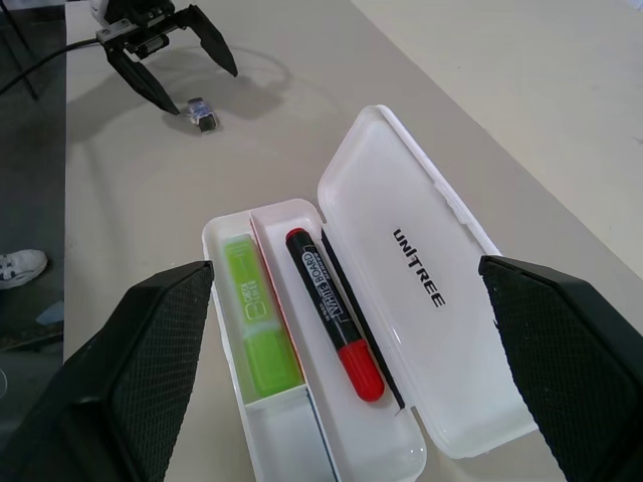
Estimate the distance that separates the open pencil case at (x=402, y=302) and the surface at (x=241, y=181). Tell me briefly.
Just about 17.6 cm.
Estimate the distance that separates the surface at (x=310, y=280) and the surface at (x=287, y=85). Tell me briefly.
Just about 26.0 cm.
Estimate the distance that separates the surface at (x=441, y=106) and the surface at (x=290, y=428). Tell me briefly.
Just about 34.5 cm.
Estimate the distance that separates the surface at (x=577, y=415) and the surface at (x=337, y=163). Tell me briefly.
Just about 24.1 cm.
